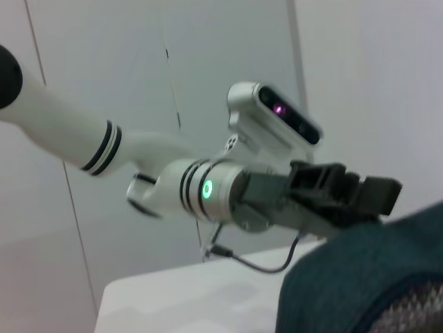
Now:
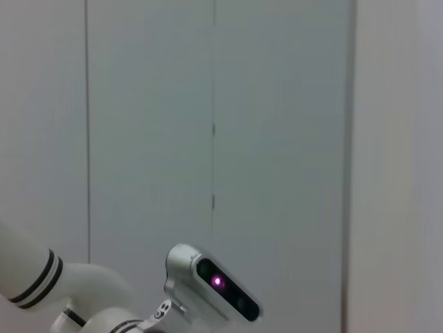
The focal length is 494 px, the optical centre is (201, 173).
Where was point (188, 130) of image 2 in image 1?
[143, 52]
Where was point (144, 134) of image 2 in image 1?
[100, 63]
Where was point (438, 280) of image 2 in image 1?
[391, 135]
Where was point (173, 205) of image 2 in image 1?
[141, 128]
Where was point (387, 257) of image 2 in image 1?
[345, 131]
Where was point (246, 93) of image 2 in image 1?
[192, 4]
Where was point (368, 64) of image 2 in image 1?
out of view
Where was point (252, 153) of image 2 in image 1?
[208, 64]
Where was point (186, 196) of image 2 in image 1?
[152, 117]
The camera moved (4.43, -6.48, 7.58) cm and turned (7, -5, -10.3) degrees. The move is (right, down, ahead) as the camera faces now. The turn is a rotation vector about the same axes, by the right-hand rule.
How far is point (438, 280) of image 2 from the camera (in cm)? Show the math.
Match in image 1: (391, 135)
Lens distortion: small
Without the rotation = (391, 135) rotated by (-7, 5, 10.3) degrees = (441, 235)
Parallax in y = 235 - 280 = -45 px
Pixels from centre = 235 - 173 = 62 px
Depth = (focal length × move down - pixels from centre × move ahead) / parallax = (494 × (-6.48) - 62 × 7.58) / (-45) = (-3201.12 - 469.96) / (-45) = -3671.08 / (-45) = 81.6 cm
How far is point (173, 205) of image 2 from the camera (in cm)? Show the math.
Match in image 1: (141, 128)
Lens distortion: small
Without the rotation = (141, 128) rotated by (-7, 5, 10.3) degrees = (188, 182)
Parallax in y = 182 - 205 = -23 px
Pixels from centre = 182 - 173 = 9 px
Depth = (focal length × move down - pixels from centre × move ahead) / parallax = (494 × (-6.48) - 9 × 7.58) / (-23) = (-3201.12 - 68.22) / (-23) = -3269.34 / (-23) = 142.1 cm
